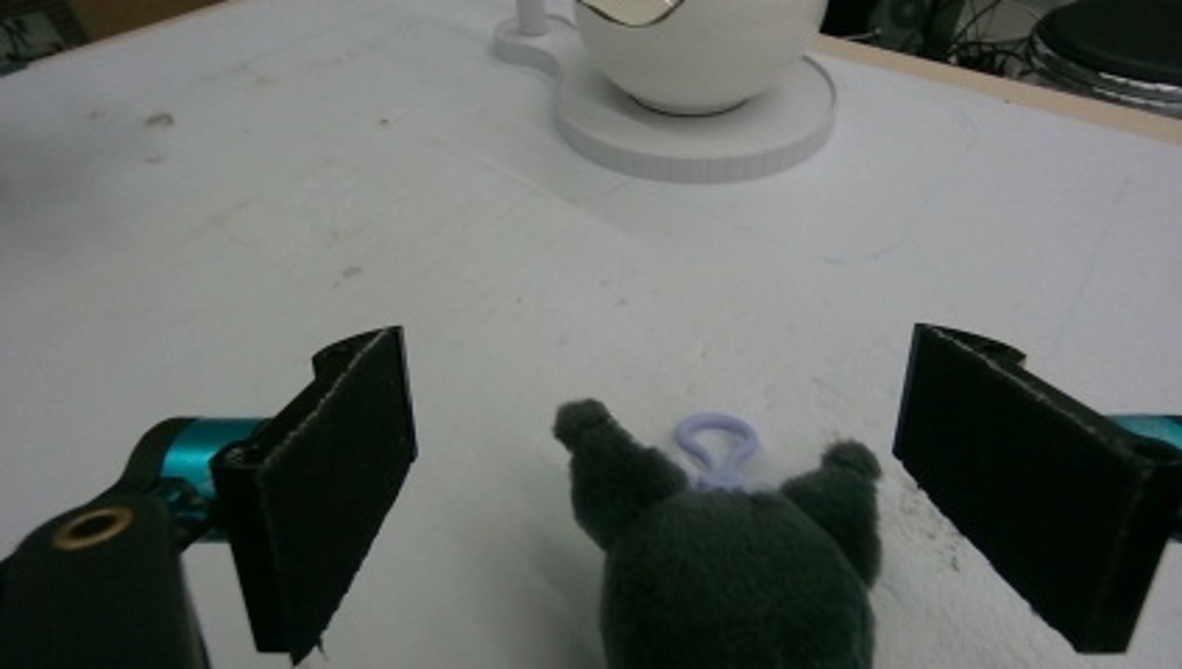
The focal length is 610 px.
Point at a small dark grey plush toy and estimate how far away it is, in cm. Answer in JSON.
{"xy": [740, 570], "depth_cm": 12.6}
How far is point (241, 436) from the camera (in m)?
0.073
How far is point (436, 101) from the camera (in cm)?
39.5
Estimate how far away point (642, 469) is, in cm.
15.6
